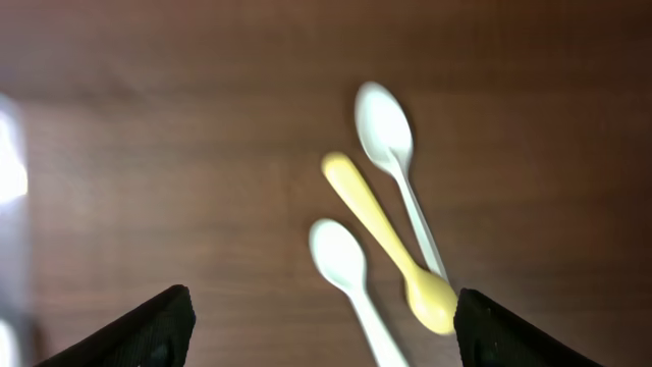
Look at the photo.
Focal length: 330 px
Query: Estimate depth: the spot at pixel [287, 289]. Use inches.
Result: 9.7 inches, roughly.
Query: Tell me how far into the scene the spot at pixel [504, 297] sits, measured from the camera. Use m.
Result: That's 0.253 metres.
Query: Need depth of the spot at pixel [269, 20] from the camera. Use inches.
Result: About 9.8 inches.
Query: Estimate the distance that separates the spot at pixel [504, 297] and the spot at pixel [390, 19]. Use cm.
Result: It comes to 23.1 centimetres.
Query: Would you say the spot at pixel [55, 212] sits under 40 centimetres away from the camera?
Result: yep
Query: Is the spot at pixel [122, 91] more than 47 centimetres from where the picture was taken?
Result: nope
